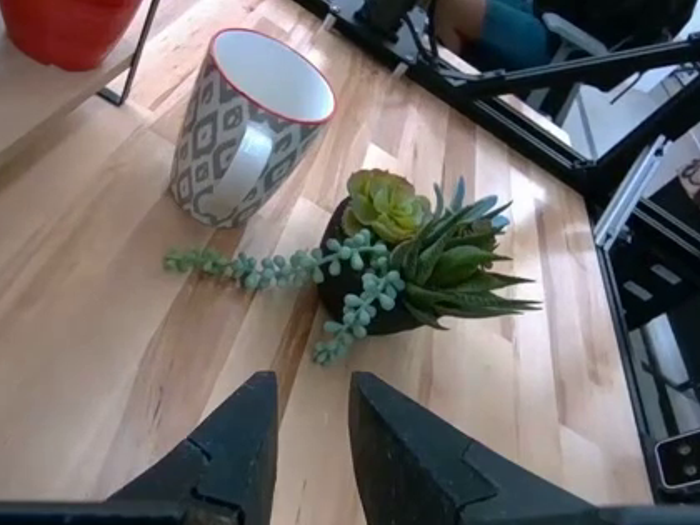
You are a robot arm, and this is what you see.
<question>Which do you think is wider in real life, the plant at 387,209 or the grey-patterned white mug at 227,150?</question>
<answer>the grey-patterned white mug</answer>
<question>Keeping the dark pot at 390,322 where it is, which way must the grey-patterned white mug at 227,150 be moved to reach it, right or left?</question>
<answer>right</answer>
<question>Looking at the picture, would you say the grey-patterned white mug at 227,150 is left or right of the small potted succulent at 397,265?</question>
<answer>left</answer>
<question>Going by the photo, to move the plant at 387,209 to where the grey-patterned white mug at 227,150 is, would you go right or left?</question>
<answer>left</answer>
<question>Is the grey-patterned white mug at 227,150 down or up from the small potted succulent at 397,265 as it appears in the image?</question>
<answer>up</answer>
